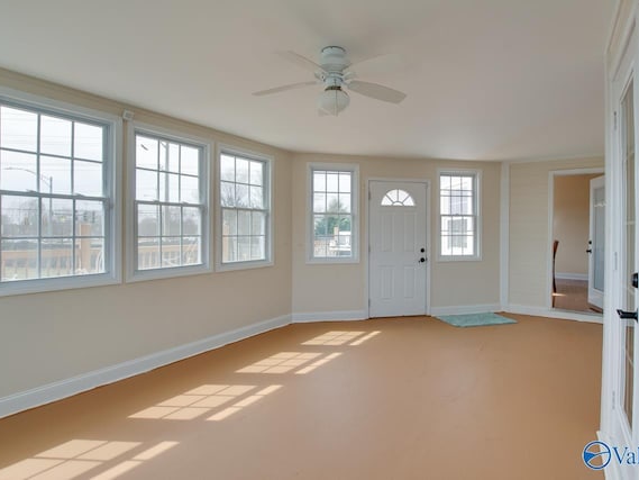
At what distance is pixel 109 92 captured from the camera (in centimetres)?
326

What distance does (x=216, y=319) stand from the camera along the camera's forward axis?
4.44 meters

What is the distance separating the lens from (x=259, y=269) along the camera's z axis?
16.5 ft

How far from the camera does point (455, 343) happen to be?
14.9 feet

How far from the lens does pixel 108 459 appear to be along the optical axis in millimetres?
2278

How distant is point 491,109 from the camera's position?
11.6 feet

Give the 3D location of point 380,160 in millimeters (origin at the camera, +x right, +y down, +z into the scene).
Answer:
(924, -1210, 5788)

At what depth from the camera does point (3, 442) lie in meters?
2.47

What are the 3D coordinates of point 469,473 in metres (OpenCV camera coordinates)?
(0.83, 1.28, 2.08)

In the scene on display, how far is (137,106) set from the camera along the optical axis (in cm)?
360

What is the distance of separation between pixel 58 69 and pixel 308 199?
10.9 feet

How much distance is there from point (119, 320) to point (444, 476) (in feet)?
9.56

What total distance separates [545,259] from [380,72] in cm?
485

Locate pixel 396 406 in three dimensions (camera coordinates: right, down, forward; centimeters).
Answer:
(59, 127, 291)

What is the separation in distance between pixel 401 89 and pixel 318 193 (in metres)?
2.75

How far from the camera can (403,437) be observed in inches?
97.0

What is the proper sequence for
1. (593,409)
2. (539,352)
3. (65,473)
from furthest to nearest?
(539,352) → (593,409) → (65,473)

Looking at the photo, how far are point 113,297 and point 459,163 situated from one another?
16.7ft

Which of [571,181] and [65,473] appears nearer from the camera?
[65,473]

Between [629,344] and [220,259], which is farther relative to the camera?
[220,259]

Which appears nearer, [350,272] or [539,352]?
[539,352]

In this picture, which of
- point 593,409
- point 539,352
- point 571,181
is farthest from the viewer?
point 571,181

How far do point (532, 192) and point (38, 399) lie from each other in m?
6.55
